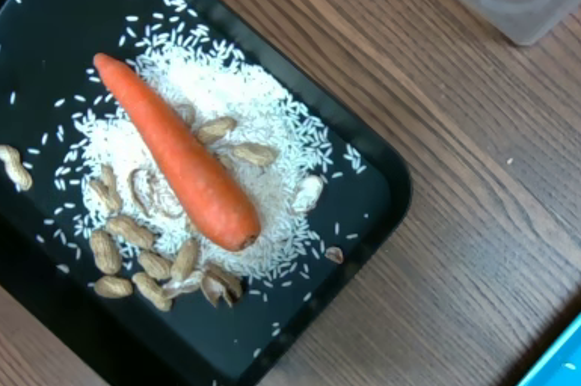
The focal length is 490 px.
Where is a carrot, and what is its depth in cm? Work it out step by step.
Pixel: (218, 205)
Edges: (157, 163), (192, 133)
Size in the image = √((192 − 157)² + (163 − 133)²) = 46 px
Physical size ≈ 2.4 cm
Depth = focal length × physical size / size in the image = 490 × 2.4 / 46 = 25.6 cm
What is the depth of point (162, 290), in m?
0.278
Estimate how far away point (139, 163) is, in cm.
27.4
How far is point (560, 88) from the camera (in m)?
0.255
